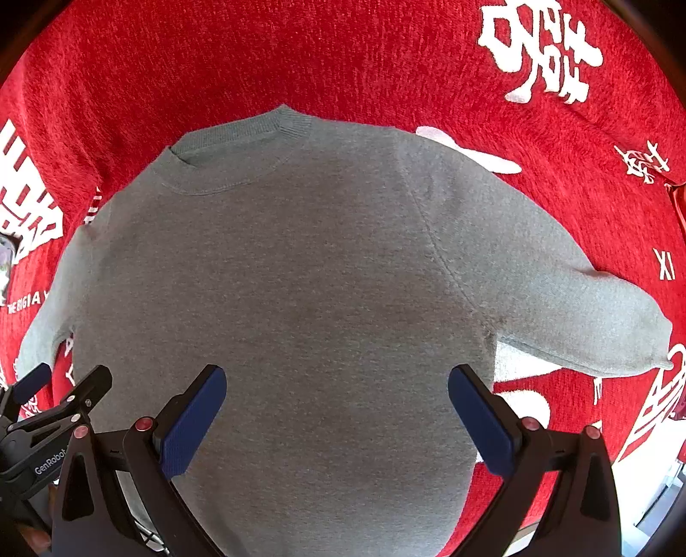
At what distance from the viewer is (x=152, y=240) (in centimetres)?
19.6

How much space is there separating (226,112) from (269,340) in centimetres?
21.6

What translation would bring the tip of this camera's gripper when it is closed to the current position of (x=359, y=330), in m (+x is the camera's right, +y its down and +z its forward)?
(0.014, -0.012, 0.044)

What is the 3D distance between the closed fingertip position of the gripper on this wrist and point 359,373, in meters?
0.043

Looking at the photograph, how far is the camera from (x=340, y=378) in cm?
16.6

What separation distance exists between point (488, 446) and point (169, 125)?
33.6cm

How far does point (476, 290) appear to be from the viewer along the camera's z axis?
174 millimetres

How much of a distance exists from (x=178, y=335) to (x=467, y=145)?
31.1 cm

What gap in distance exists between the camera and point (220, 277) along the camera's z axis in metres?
0.185

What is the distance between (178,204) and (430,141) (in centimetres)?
23.9

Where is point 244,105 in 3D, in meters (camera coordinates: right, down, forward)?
(-0.088, -0.176, 0.190)

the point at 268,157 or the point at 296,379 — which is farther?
the point at 268,157

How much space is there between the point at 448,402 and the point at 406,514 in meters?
0.093

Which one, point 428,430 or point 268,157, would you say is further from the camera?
point 268,157

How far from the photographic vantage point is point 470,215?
0.187 meters

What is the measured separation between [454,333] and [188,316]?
0.640ft

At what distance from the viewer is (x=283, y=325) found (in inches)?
6.88

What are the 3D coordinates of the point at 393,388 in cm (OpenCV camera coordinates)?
(3.7, 6.3, 16.3)

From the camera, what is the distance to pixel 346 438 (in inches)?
6.11

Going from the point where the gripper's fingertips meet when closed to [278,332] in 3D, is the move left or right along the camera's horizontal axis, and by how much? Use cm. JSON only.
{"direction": "left", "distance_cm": 4.1}

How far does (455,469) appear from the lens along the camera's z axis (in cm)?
14.4

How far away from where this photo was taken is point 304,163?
20.5cm

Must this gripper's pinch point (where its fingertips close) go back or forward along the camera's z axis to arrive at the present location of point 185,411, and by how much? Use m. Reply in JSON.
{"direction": "back", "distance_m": 0.058}

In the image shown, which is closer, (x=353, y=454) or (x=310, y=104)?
(x=353, y=454)

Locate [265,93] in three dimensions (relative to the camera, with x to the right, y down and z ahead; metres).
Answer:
(-0.065, -0.180, 0.181)
